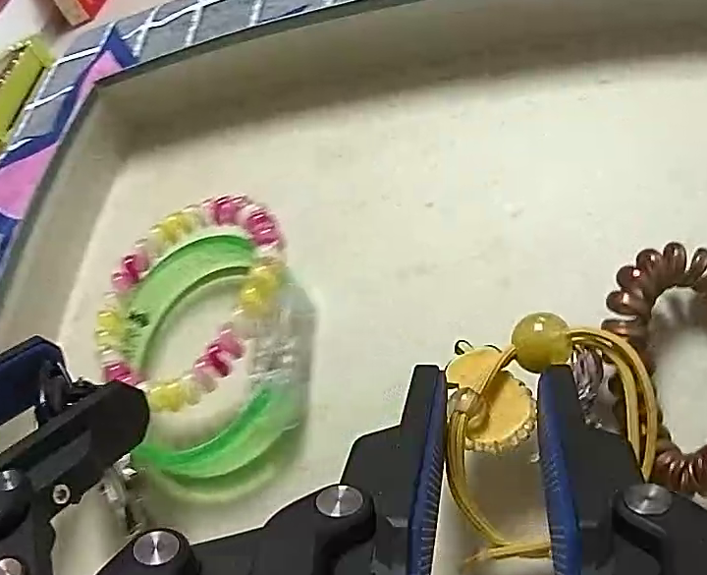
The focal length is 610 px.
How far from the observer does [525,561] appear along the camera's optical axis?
4.95 inches

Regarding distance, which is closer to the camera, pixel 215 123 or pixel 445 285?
pixel 445 285

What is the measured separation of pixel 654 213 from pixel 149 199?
0.196m

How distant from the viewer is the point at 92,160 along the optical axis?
0.254m

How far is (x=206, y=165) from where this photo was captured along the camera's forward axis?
0.787 ft

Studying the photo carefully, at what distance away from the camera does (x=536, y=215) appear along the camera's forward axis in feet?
0.553

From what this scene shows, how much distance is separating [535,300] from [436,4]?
110 millimetres

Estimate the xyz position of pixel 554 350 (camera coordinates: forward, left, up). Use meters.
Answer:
(0.121, -0.041, -0.014)

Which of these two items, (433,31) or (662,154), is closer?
(662,154)

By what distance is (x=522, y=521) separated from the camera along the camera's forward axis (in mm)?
129

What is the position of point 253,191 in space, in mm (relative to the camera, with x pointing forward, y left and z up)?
(221, 38, 35)

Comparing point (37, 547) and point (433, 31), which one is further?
point (433, 31)

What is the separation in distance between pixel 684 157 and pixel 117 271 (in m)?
0.183

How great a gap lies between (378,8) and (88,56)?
0.802ft

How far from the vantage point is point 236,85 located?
0.770ft

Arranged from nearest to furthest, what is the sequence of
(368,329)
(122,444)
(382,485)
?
1. (382,485)
2. (122,444)
3. (368,329)

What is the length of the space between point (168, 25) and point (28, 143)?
111 mm

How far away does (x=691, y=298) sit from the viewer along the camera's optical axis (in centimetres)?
13.6

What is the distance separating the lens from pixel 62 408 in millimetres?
166

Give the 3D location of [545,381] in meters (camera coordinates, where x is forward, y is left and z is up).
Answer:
(0.108, -0.035, -0.018)

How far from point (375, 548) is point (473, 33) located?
17.7 centimetres

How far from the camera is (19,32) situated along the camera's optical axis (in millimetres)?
1716

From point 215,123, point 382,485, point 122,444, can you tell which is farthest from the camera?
point 215,123
